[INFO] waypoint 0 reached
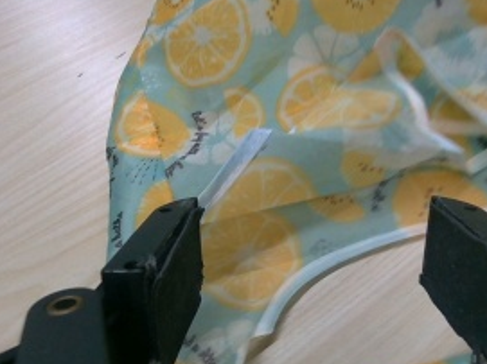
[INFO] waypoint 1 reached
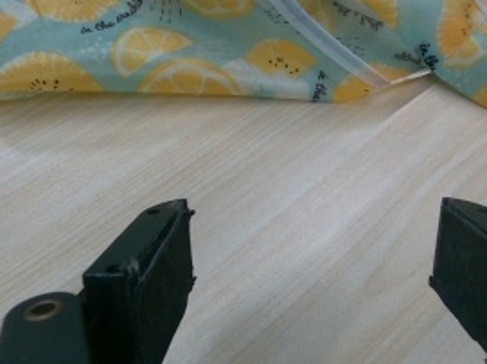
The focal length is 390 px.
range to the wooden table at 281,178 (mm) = 158
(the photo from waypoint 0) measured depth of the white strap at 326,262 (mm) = 177
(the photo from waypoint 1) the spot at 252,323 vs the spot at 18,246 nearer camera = spot at 252,323
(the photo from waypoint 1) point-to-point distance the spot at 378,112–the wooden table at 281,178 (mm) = 58
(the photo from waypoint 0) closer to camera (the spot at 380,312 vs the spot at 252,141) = spot at 380,312
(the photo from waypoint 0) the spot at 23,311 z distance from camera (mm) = 196
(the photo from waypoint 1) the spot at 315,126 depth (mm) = 171
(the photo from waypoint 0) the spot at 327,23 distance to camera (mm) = 202
